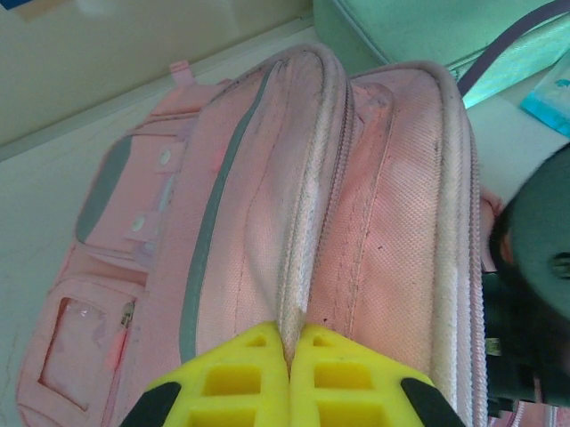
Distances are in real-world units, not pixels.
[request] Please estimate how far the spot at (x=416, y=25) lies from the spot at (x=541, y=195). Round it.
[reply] My estimate is 31 centimetres.
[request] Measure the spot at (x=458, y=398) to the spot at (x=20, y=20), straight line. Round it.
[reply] Around 47 centimetres, point to point.
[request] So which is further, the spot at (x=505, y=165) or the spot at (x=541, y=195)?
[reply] Looks like the spot at (x=505, y=165).
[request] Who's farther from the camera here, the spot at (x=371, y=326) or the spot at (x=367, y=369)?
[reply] That's the spot at (x=371, y=326).
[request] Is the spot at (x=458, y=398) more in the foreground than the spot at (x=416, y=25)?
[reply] Yes
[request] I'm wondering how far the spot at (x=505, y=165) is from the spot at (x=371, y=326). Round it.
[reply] Close to 37 centimetres.
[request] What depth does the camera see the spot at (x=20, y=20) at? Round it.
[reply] It's roughly 35 centimetres from the lens.
